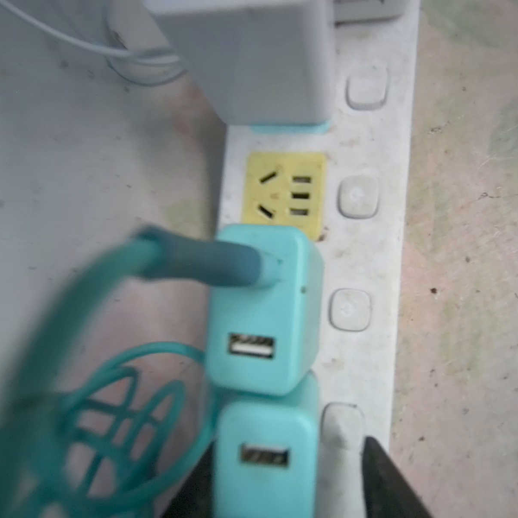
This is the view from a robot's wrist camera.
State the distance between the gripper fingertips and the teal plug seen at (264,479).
0.027m.
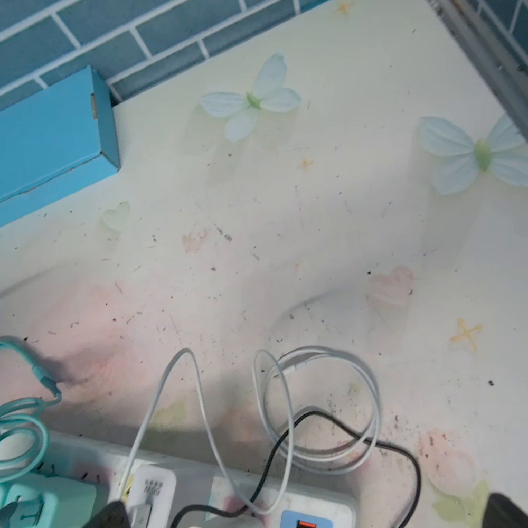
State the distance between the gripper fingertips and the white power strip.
0.237m.
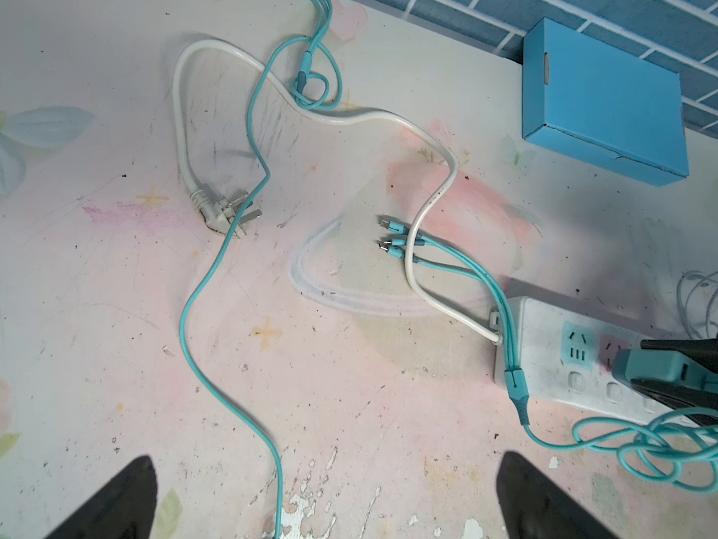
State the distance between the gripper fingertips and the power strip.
0.300m.
